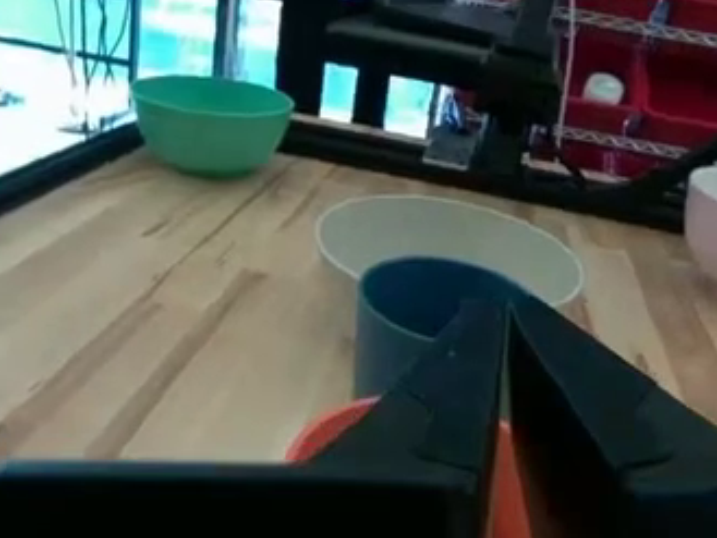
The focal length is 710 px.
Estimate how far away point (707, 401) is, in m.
0.45
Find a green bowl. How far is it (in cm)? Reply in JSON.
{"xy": [214, 120], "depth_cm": 62.8}
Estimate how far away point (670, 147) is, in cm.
201.6
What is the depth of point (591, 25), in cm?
199.8
